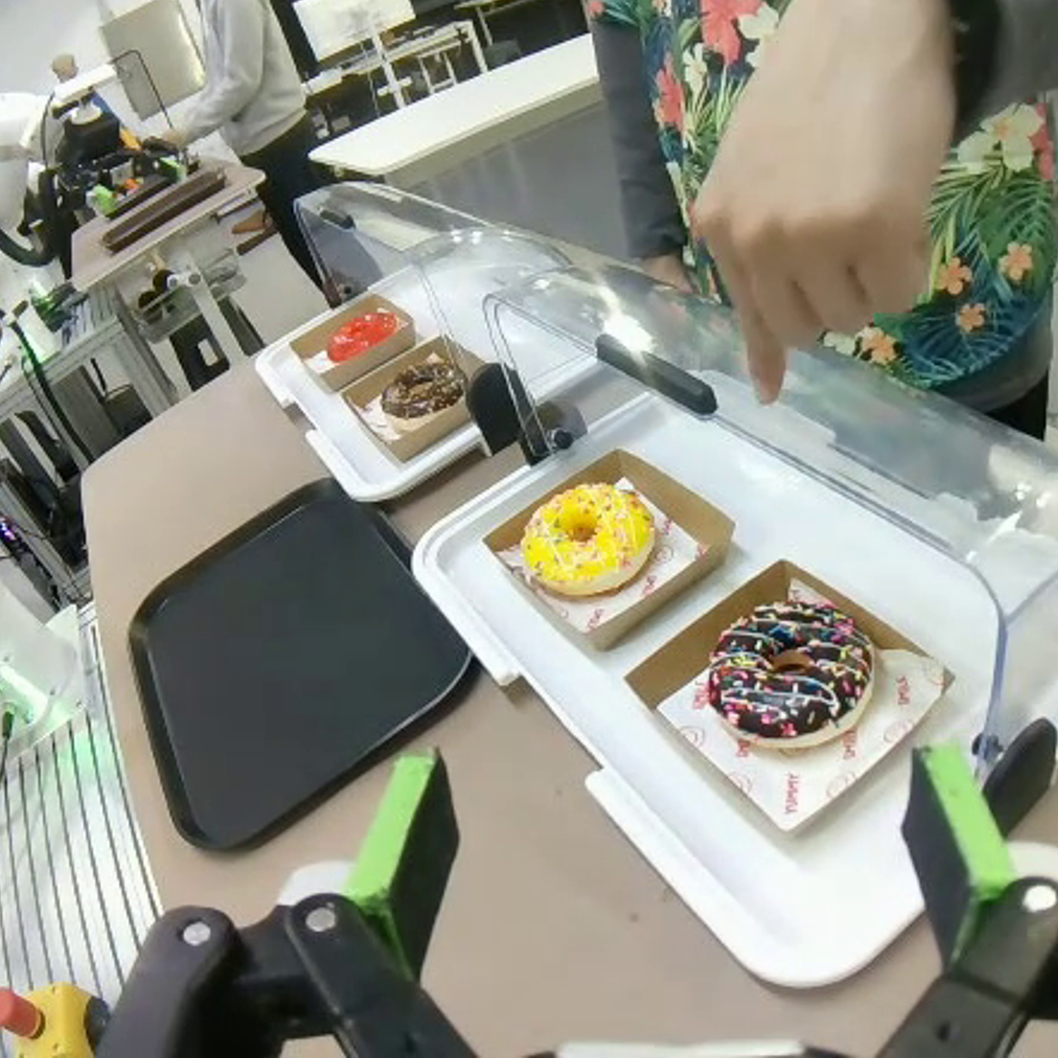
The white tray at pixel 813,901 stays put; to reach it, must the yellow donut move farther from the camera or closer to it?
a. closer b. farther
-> a
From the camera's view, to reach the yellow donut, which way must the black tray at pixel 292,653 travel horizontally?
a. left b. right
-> b
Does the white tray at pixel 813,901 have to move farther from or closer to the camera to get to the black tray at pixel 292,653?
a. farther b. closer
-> a
